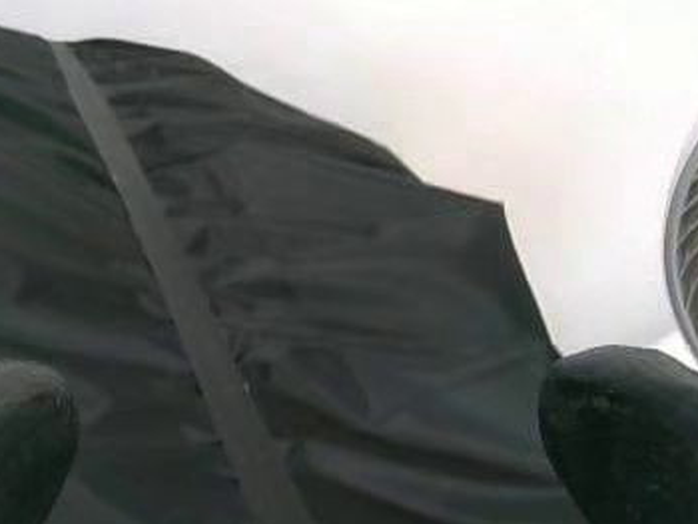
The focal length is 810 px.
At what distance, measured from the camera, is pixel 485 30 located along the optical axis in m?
0.62

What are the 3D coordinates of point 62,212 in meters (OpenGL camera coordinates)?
(-0.121, 0.021, -0.331)

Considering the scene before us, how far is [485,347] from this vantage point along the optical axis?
0.31 m

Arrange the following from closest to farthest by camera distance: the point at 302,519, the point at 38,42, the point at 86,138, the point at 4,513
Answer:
the point at 4,513 < the point at 302,519 < the point at 86,138 < the point at 38,42

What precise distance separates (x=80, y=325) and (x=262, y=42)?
391mm

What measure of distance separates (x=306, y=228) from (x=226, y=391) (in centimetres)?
10.7

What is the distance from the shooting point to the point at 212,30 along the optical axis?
605 mm

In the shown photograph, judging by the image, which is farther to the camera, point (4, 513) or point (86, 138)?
point (86, 138)

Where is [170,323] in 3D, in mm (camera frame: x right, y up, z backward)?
(-64, -22, -284)

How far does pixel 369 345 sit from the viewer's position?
0.972 feet

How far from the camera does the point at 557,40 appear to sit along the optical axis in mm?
626

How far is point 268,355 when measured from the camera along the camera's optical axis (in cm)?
28.2

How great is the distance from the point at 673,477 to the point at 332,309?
9.19 inches

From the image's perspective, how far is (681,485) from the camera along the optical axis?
0.257ft

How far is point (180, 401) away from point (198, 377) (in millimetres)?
13

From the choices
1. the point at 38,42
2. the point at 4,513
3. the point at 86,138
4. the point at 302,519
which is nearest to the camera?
the point at 4,513

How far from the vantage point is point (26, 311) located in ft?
0.88

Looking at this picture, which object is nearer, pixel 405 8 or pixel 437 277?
pixel 437 277

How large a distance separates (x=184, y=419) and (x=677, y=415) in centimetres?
18.9

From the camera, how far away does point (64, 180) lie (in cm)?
35.7

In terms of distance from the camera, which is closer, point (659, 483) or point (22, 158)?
point (659, 483)

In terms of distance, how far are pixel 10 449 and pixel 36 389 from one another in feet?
0.04

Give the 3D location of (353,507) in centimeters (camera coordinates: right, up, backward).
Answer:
(0.1, -7.1, -23.2)
